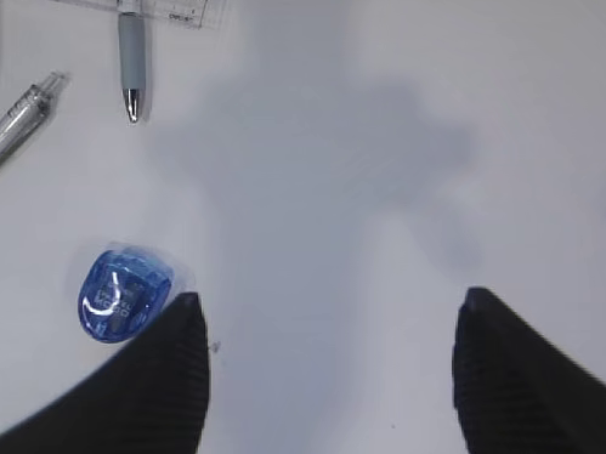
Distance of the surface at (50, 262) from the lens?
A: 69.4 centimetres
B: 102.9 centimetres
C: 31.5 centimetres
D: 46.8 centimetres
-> C
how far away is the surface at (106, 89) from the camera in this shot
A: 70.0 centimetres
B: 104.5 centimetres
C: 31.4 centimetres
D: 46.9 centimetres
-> C
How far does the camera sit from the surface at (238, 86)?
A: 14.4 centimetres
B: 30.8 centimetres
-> B
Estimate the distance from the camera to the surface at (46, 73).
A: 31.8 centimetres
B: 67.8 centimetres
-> A
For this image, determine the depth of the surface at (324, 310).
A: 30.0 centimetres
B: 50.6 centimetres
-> A
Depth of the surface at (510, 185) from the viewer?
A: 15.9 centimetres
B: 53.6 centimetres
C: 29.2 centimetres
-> C
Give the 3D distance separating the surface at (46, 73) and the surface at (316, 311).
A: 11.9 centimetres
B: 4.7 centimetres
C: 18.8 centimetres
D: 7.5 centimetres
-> C
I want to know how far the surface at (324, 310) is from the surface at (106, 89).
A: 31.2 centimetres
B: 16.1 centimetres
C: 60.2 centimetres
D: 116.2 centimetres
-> B
